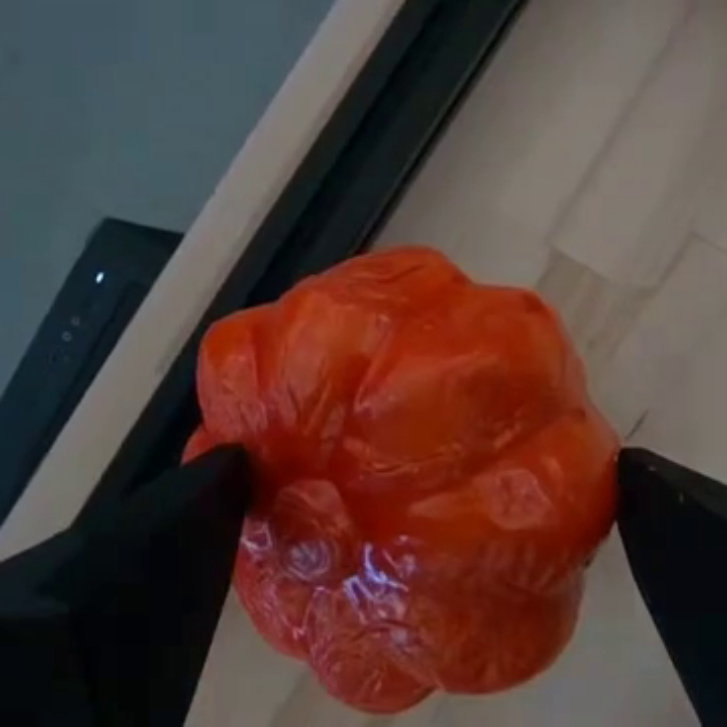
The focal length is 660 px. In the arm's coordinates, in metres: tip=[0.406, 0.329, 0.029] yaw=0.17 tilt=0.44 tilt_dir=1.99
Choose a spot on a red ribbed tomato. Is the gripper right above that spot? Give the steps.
Red ribbed tomato: pixel (390, 384)
Going straight down, the gripper lands at: (440, 483)
Error right in the picture ≈ -0.006 m
Error up in the picture ≈ 0.016 m
Picture right, in the arm's axes = (cos(yaw), sin(yaw)) = (cos(0.17), sin(0.17)) = (0.986, 0.169)
Picture up, in the arm's axes = (-sin(yaw), cos(yaw)) = (-0.169, 0.986)
Move = error right × picture right + error up × picture up = -0.006 × (0.986, 0.169) + 0.016 × (-0.169, 0.986) = (-0.009, 0.015) m
Target = tip + move = (0.406, 0.329) + (-0.009, 0.015) = (0.397, 0.344) m
Length of the move = √((-0.009)² + 0.015²) = 0.017 m
Lined up (within 0.02 m)? 0.017 < 0.02, so yes
